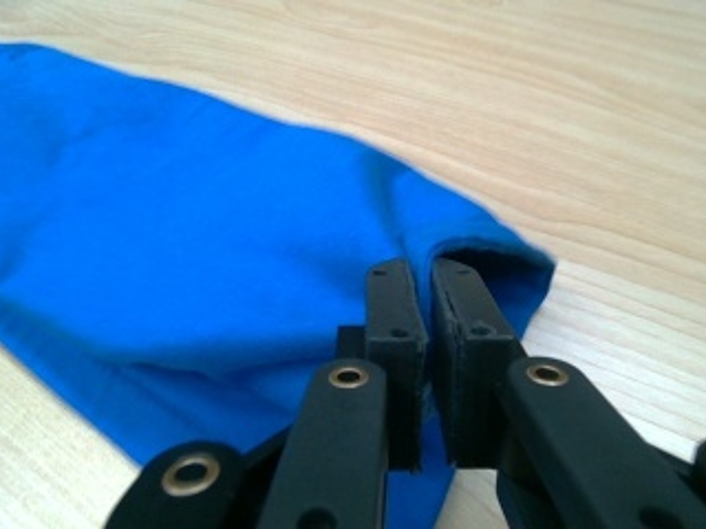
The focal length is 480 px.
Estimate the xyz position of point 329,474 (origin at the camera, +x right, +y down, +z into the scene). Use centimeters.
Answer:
(-0.2, 2.3, 5.2)

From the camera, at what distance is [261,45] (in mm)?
304

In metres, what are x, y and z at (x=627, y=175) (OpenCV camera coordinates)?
(0.126, -0.041, 0.214)

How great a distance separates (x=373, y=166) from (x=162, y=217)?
9.8 cm

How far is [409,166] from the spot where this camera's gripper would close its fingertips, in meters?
0.122

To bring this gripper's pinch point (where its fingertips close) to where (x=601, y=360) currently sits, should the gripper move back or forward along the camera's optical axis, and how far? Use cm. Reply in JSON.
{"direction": "forward", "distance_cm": 5.0}

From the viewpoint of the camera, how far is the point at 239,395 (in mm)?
164

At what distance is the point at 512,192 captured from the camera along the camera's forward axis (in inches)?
8.36

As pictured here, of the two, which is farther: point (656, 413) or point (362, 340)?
point (656, 413)

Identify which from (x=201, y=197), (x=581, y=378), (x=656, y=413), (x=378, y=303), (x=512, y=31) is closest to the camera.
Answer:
(x=581, y=378)

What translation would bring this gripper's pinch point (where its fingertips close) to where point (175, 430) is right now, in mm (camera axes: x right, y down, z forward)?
(-70, 45, 42)

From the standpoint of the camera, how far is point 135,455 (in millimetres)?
148

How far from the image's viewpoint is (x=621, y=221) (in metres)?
0.198

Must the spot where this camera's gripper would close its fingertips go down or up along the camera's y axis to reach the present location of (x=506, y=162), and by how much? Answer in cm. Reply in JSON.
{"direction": "up", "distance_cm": 5.7}

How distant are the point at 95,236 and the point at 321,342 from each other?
11.9 cm

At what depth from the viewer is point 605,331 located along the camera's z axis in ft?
0.552

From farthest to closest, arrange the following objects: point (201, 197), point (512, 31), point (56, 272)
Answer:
point (512, 31) → point (201, 197) → point (56, 272)

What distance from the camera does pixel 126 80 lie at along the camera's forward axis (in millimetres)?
282

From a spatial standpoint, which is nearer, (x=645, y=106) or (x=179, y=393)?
(x=179, y=393)

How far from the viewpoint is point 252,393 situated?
16.4cm

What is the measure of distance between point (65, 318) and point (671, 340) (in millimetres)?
222

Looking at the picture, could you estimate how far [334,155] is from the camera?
8.91 inches

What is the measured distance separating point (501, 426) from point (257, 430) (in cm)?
9.6

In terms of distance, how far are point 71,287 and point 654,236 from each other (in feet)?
0.779

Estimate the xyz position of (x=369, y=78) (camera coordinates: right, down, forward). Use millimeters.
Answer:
(10, -107, 273)

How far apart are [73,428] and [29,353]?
0.038 m

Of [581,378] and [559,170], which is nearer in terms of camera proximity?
[581,378]
